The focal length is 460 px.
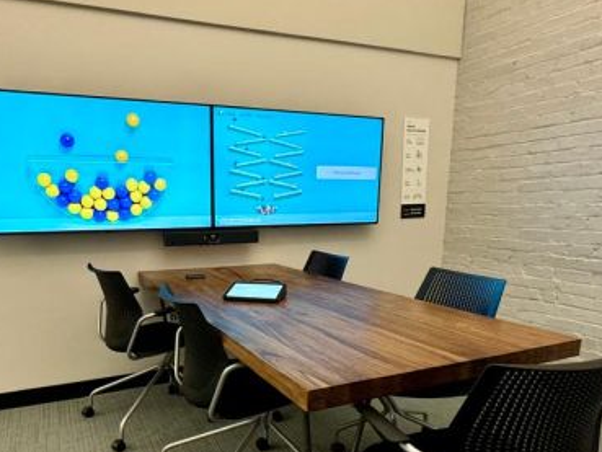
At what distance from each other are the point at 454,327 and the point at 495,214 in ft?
7.04

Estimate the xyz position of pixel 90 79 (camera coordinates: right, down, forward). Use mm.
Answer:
(-1210, -825, 2648)

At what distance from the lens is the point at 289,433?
2328 mm

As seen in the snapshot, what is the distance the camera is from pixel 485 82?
366cm

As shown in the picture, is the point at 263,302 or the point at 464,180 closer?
the point at 263,302

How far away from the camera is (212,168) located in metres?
2.91

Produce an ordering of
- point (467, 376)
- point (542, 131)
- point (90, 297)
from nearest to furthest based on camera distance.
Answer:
point (467, 376), point (90, 297), point (542, 131)

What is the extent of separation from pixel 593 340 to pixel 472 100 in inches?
76.8

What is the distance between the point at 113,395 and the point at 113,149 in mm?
1511

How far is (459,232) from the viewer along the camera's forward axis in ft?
12.6

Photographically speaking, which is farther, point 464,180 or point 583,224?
point 464,180

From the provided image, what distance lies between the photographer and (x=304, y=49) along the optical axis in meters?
3.24

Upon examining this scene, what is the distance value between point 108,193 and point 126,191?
10 cm

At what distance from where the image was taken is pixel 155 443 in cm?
218

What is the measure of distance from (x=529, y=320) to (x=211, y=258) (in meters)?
2.32

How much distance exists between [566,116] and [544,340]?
213cm

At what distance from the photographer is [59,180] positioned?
251 centimetres

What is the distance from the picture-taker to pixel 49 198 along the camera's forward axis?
249 centimetres

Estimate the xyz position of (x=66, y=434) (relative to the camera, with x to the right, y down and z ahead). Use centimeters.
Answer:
(-124, 110, 223)

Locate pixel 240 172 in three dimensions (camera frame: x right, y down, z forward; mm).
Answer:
(-402, -336, 3009)

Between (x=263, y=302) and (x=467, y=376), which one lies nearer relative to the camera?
(x=467, y=376)

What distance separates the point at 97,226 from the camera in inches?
102

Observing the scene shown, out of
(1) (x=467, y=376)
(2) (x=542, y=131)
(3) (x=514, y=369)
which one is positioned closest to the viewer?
(3) (x=514, y=369)
